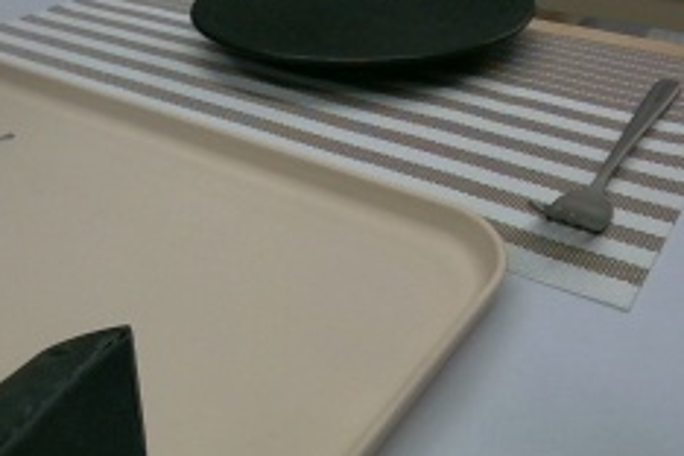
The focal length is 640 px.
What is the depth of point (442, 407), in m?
0.180
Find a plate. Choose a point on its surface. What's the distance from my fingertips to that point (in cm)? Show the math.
Where the fingertips would meet: at (423, 343), depth ~ 11.2 cm
Plate: at (337, 13), depth ~ 41.1 cm
Ahead = object depth - fingertip depth = 41.1 - 11.2 = 29.9 cm
Right of the fingertips ~ -3.2 cm
Down from the fingertips ~ -19.7 cm
Distance = sqrt(ahead**2 + right**2 + down**2) = sqrt(29.9**2 + (-3.2)**2 + (-19.7)**2) = 35.9 cm
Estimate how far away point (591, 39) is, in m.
0.400
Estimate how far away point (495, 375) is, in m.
0.188
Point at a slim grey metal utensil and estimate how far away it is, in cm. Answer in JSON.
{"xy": [583, 211], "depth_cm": 24.8}
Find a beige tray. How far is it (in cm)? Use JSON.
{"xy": [299, 285], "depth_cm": 21.7}
